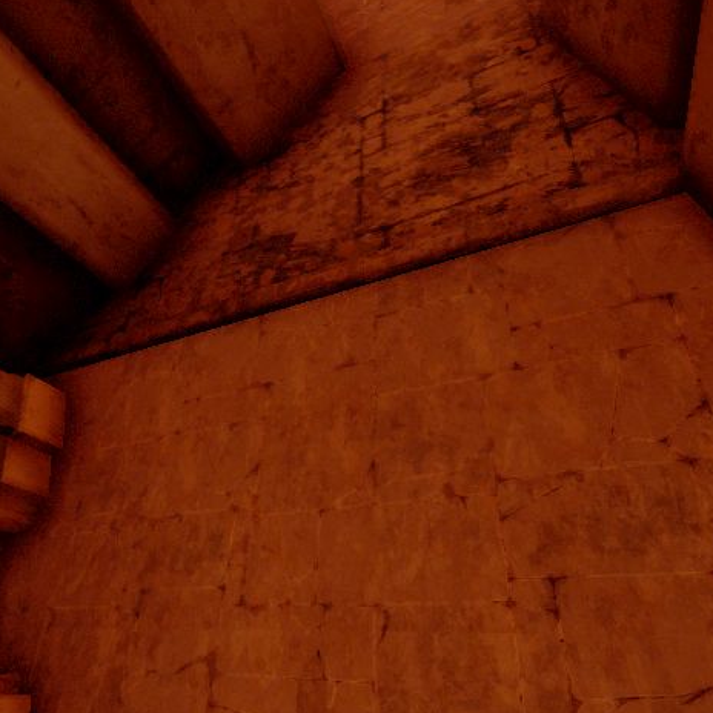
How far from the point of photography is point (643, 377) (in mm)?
2991

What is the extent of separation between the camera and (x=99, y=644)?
11.4 ft

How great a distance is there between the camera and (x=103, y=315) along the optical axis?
590 centimetres

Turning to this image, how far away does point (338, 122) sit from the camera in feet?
19.4

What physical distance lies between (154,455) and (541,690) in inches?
136

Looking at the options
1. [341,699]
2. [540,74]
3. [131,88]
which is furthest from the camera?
[131,88]

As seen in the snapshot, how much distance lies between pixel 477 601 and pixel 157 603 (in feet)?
7.72

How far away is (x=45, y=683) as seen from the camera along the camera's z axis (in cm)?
347

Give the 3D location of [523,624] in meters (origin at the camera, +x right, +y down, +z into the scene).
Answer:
(0.87, 1.42, 2.52)

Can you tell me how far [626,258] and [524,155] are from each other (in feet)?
4.69

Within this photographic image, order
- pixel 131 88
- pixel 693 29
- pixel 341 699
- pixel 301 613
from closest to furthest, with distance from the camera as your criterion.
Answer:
pixel 341 699 → pixel 301 613 → pixel 693 29 → pixel 131 88

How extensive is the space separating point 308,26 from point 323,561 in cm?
582

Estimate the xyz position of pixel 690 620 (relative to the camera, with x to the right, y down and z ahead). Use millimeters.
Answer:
(1563, 1246, 2290)

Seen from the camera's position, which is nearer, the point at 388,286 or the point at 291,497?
the point at 291,497

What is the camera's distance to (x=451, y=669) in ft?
8.32

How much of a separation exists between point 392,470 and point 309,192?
11.1ft

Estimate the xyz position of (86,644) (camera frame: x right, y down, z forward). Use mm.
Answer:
(-2082, 2228, 3507)

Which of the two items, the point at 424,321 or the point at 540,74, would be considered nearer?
the point at 424,321

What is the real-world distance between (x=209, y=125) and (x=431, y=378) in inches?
172

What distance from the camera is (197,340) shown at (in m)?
4.90

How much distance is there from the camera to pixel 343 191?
5182 mm

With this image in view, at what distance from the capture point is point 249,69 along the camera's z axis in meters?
5.69

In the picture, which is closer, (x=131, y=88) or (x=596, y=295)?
(x=596, y=295)
